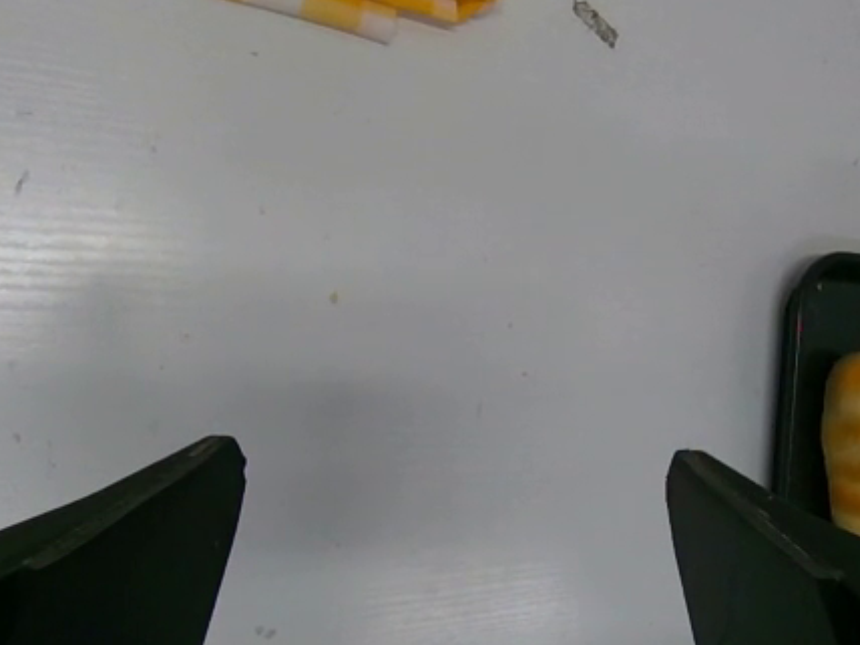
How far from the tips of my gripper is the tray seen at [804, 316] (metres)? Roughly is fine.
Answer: The straight-line distance between the gripper tips and the tray seen at [804, 316] is 0.39 m.
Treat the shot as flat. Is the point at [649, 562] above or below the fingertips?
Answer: The point at [649, 562] appears below the fingertips in the shot.
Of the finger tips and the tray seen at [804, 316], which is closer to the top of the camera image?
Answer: The tray seen at [804, 316] is closer to the top edge than the finger tips.
